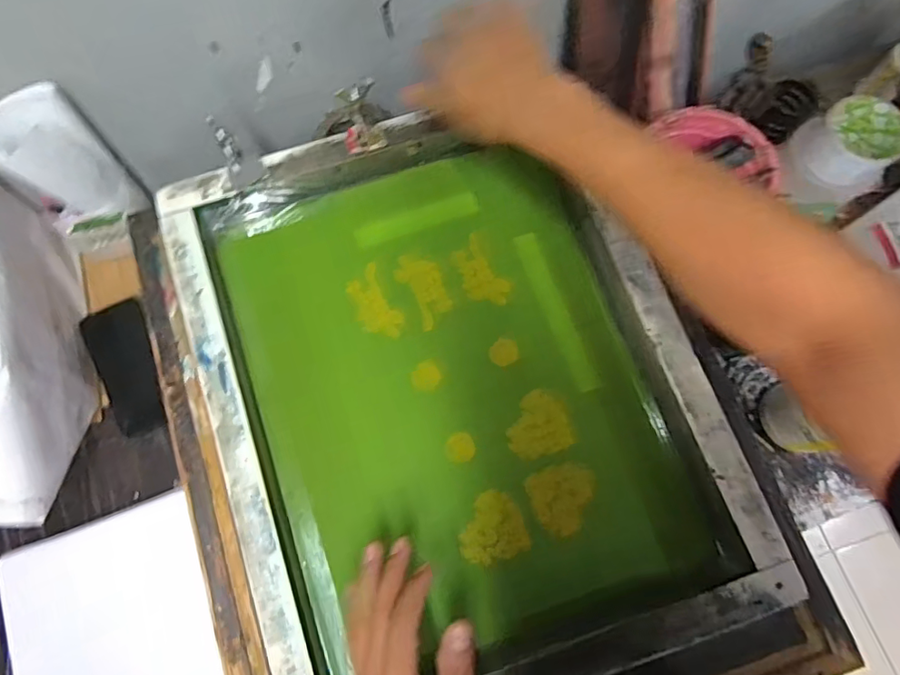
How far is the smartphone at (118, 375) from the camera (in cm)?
65.9
